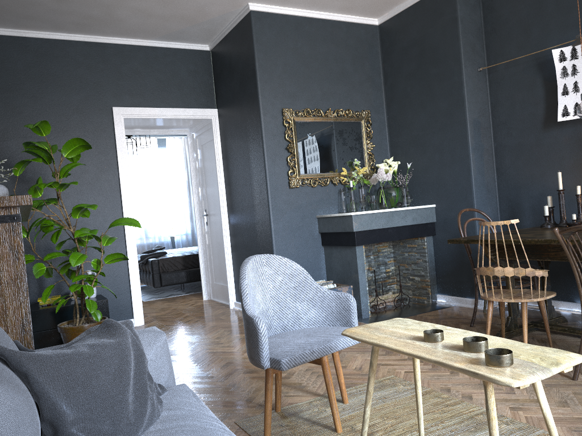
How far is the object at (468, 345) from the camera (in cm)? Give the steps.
Endpoints: (424, 330), (513, 363)
True size ≈ 28.3 cm
Size in the image = sqrt((513 - 424)^2 + (363 - 330)^2) = 95 px
Focal length ≈ 500 px
Distance = focal length * true size / size in the image = 500 * 28.3 / 95 = 148.9 cm
